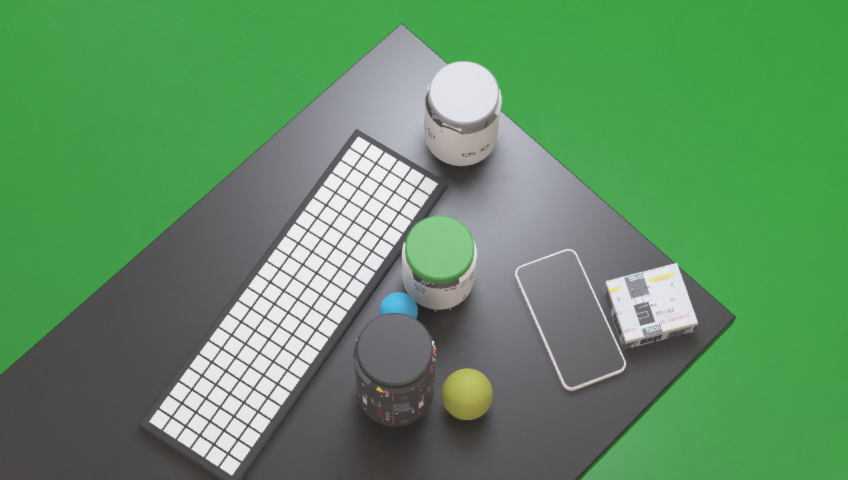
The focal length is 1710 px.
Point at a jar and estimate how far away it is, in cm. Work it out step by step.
Pixel: (394, 369)
Edges: (355, 369), (434, 369)
Apparent span = 434 - 355 = 79 px
Actual span ≈ 8.3 cm
Depth = focal length · actual span / apparent span = 1710 · 8.3 / 79 = 179.7 cm
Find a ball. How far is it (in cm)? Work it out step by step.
Pixel: (467, 394)
Edges: (442, 394), (492, 394)
Apparent span = 492 - 442 = 50 px
Actual span ≈ 5.5 cm
Depth = focal length · actual span / apparent span = 1710 · 5.5 / 50 = 188.1 cm
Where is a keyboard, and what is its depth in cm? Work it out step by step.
Pixel: (293, 309)
Edges: (186, 458), (399, 154)
Apparent span = √((399 - 186)² + (458 - 154)²) = 371 px
Actual span ≈ 43.2 cm
Depth = focal length · actual span / apparent span = 1710 · 43.2 / 371 = 199.1 cm
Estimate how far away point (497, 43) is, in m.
2.967
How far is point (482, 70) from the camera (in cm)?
194.5
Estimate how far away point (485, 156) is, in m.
2.017
